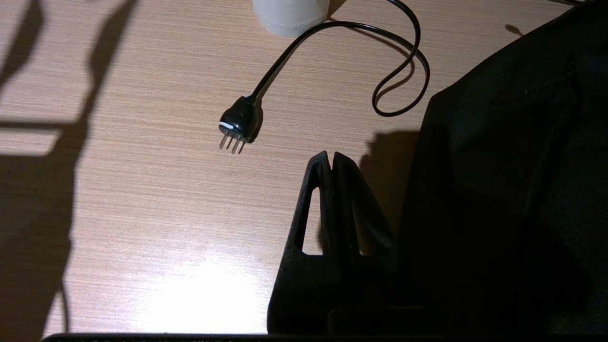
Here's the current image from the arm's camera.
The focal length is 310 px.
What's the range from the camera to the black three-pin plug seen at <240, 124>? Answer in centimeters.
approx. 26.6 cm
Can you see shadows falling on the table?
Yes, on the left side and elsewhere
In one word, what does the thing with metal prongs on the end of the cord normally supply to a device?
Electricity
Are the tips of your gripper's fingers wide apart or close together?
Close together
